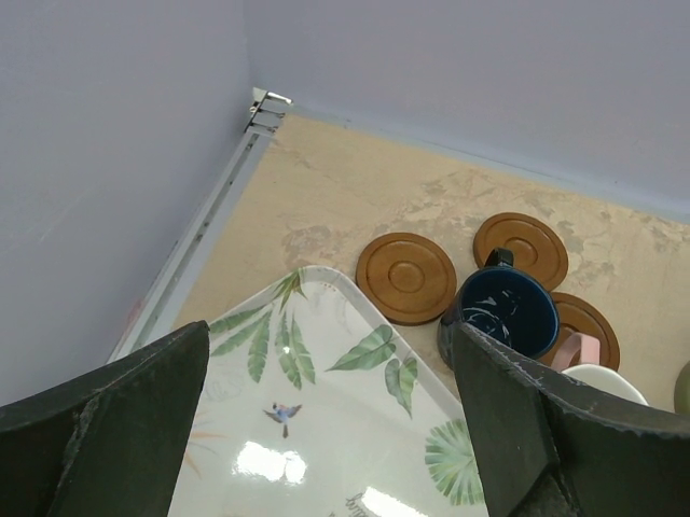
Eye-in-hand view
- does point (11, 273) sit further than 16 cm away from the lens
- Yes
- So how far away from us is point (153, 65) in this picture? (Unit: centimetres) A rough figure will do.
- The camera is 38 cm from point (153, 65).
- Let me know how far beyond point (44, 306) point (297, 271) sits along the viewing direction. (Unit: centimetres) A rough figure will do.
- That's about 11 cm.
